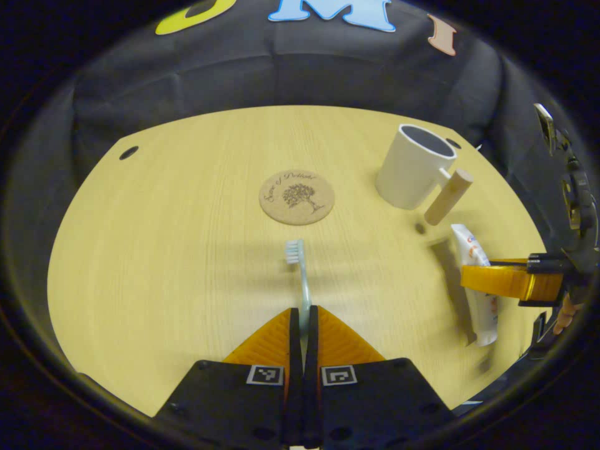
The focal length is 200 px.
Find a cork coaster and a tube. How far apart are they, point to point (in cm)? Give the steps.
Cork coaster: pixel (296, 194), depth ≈ 23.8 cm
Tube: pixel (471, 247), depth ≈ 13.8 cm
Difference across the image ≈ 18.2 cm
Depth difference = 23.8 − 13.8 = 10.0 cm
Total distance = √(difference across the image² + depth difference²) = √(18.2² + 10.0²) = 20.8 cm
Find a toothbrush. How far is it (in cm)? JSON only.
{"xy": [294, 249], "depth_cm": 17.4}
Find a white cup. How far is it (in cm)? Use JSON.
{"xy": [421, 155], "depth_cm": 16.4}
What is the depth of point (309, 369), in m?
0.066
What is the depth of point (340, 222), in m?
0.224
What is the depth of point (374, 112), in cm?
42.9
